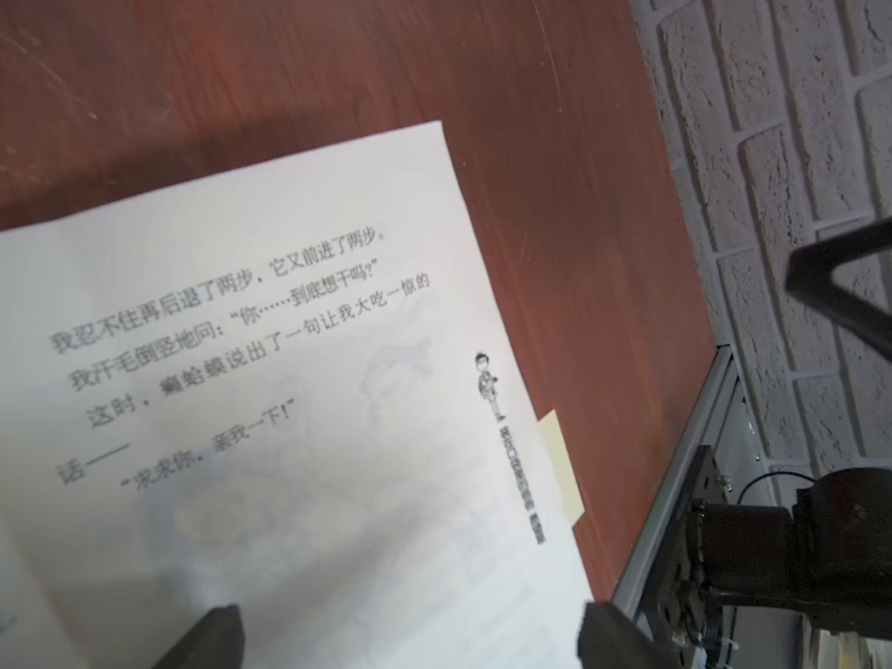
side shift to align with the page located at [217, 366]: Left: 51mm.
up/down move to align with the page located at [217, 366] (tool frame): Up: 36mm.
camera range to the page located at [217, 366]: 113mm.
